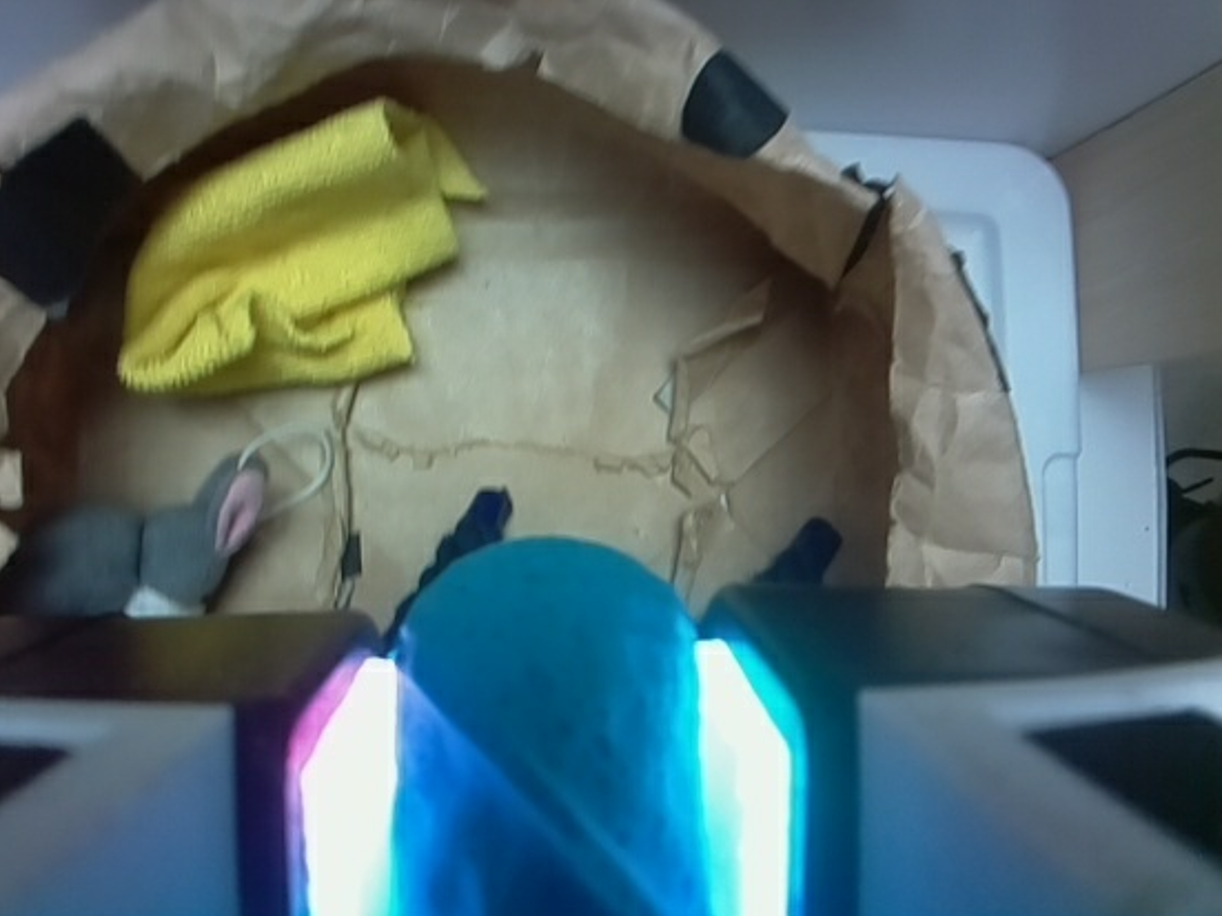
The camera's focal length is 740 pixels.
How wide is the yellow cloth @ (269, 278) where the fingers would close on it, in inches? Leave out the unit.
2.8

What is the distance between the camera and the yellow cloth @ (269, 278), in inches? Leave out the unit.
8.4

What is the longest dimension of the yellow cloth @ (269, 278), in inches? Leave out the unit.
4.5

What's the camera depth reading for the brown paper bag @ (704, 344), in inches? Leave out the unit.
9.3

